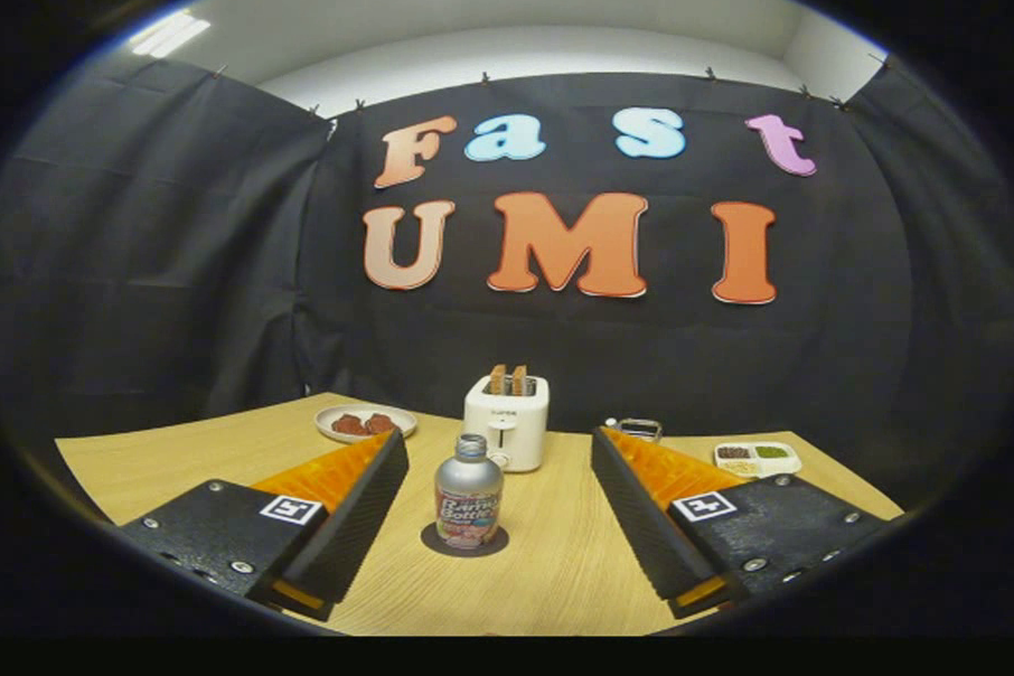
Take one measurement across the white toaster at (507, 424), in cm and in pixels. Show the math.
True span ≈ 12.4 cm
Endpoints: (463, 424), (545, 424)
Span in the image = 545 − 463 = 82 px
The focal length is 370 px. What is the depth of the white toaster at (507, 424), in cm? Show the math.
Distance from the camera = focal length × true span ÷ span in the image = 370 × 12.4 ÷ 82 = 56.0 cm
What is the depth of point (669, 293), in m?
0.71
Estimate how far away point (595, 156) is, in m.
0.75
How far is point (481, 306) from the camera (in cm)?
84.6
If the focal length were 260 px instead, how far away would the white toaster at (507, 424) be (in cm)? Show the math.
Distance from the camera = focal length × true span ÷ span in the image = 260 × 12.4 ÷ 82 = 39.3 cm
